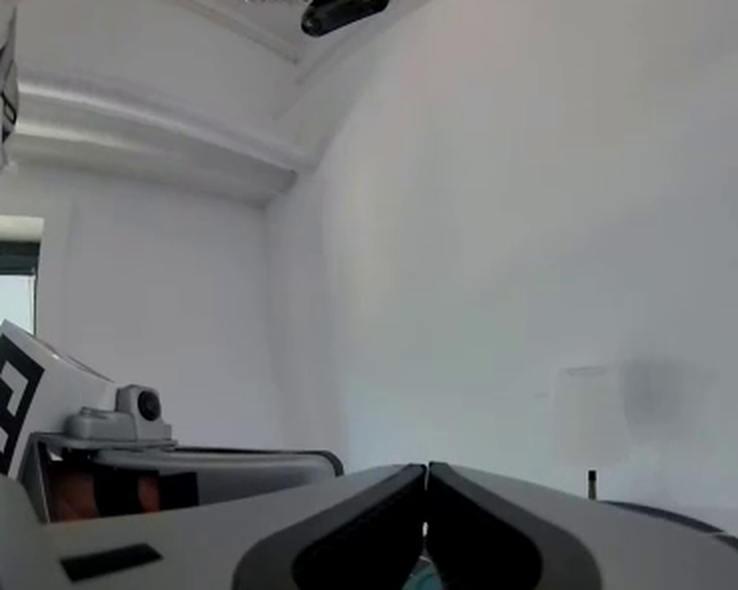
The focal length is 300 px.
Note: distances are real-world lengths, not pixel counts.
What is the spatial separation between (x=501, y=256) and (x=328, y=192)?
0.82 meters

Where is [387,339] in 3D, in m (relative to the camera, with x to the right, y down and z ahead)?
(0.063, 0.153, 1.028)

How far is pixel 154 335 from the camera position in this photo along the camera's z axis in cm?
120.2

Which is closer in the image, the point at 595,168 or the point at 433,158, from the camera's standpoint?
the point at 595,168

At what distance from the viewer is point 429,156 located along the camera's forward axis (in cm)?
92.2

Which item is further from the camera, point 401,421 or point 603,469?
point 401,421

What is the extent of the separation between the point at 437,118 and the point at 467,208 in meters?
0.34

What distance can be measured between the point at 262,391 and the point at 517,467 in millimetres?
1235

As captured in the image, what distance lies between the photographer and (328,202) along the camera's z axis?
50.25 inches

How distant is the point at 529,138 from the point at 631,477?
0.92 metres

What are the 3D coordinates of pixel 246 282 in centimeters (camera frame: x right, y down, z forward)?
(-62.8, -7.0, 155.1)

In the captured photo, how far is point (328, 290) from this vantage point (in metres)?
1.26

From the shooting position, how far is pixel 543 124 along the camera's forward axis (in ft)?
2.19

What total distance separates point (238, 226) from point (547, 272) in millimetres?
1470

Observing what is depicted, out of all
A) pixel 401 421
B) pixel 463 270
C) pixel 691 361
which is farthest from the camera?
pixel 401 421

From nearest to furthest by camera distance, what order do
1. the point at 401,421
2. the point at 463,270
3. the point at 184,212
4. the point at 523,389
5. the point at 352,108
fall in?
the point at 523,389 < the point at 463,270 < the point at 401,421 < the point at 352,108 < the point at 184,212

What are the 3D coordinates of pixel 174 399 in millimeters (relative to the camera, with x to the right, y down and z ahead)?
(-854, 428, 1199)

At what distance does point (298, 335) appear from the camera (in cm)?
141.6

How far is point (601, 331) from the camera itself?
0.56m

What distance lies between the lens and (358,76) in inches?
47.69

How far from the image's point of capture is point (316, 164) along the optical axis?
135.9cm

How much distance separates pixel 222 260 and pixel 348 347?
805 millimetres

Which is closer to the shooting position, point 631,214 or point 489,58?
point 631,214
